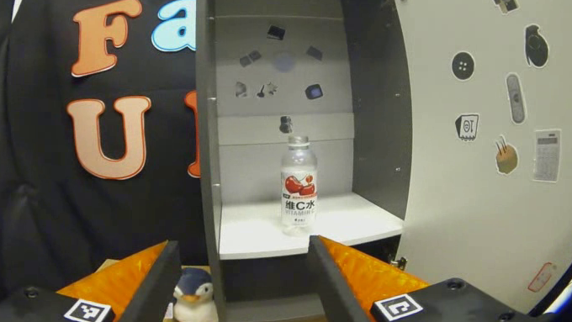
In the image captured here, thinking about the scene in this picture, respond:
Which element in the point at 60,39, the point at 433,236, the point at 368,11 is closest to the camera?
the point at 433,236

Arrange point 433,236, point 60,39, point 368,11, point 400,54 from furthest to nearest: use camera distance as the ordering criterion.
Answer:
point 60,39, point 368,11, point 400,54, point 433,236

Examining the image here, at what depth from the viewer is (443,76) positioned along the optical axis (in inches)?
13.68

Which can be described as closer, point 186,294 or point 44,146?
point 186,294

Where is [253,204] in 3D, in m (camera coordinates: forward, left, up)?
(0.673, 0.079, -0.127)

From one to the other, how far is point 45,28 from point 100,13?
0.268 metres

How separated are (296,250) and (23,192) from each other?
3.238 ft

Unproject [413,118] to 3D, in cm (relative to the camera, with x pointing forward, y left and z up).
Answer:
(44.7, -23.5, 7.6)

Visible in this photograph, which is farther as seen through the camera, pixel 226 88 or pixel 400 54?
pixel 226 88

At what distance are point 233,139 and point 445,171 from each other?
48.2 cm

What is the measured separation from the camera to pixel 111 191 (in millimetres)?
771

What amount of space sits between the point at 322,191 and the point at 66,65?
0.994m

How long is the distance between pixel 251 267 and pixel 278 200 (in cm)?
22.3

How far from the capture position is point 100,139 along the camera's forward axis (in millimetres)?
736

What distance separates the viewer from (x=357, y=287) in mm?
104

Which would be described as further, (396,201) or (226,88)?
(226,88)

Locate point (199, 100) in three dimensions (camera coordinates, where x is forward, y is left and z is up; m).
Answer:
(0.354, 0.120, 0.096)

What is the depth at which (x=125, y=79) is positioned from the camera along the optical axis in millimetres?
729

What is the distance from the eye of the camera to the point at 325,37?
667mm

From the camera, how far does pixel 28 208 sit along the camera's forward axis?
64.5cm

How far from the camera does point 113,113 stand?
0.734 m

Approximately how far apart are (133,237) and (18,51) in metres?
0.972

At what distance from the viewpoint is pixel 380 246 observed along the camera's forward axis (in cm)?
56.9
